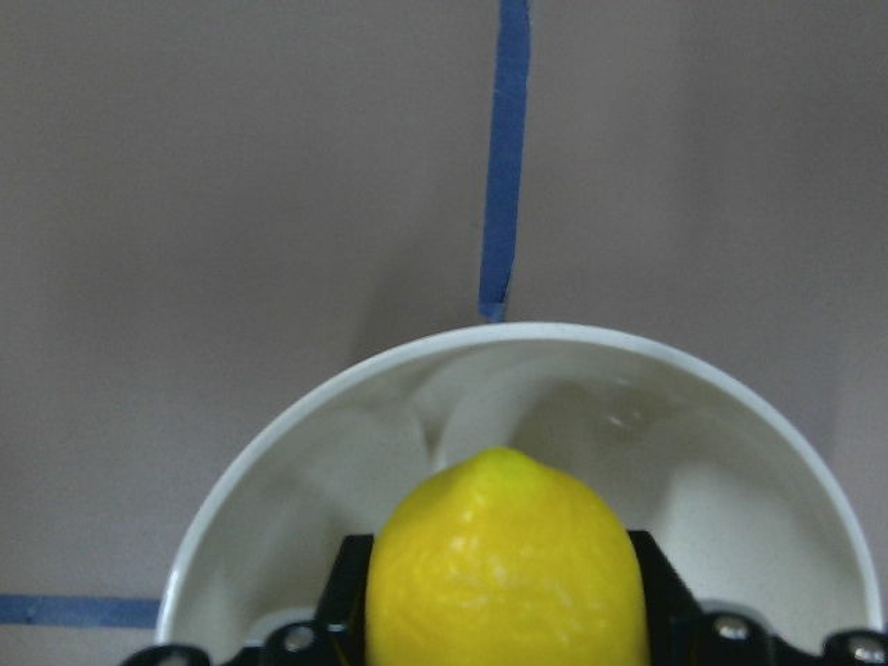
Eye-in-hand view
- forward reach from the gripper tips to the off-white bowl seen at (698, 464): 4.0 centimetres.
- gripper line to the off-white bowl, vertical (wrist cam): 1.3 centimetres up.
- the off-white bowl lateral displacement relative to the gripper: 6.5 centimetres to the right.
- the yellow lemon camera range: 12.0 centimetres.
